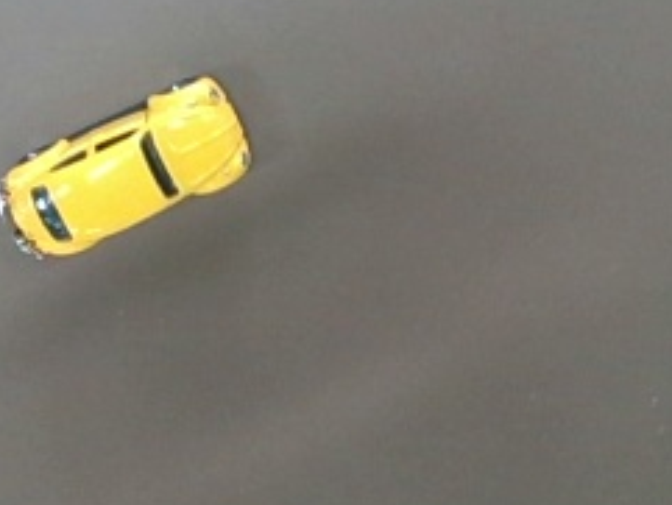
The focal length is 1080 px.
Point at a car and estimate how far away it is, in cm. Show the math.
Pixel: (124, 168)
Opposite edges: (7, 222), (241, 119)
Size in the image = sqrt((241 - 7)**2 + (222 - 119)**2) = 256 px
Real size ~ 11.0 cm
Depth = focal length * real size / size in the image = 1080 * 11.0 / 256 = 46.4 cm
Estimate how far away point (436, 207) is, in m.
0.489
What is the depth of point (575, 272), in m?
0.501
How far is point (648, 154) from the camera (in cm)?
48.9
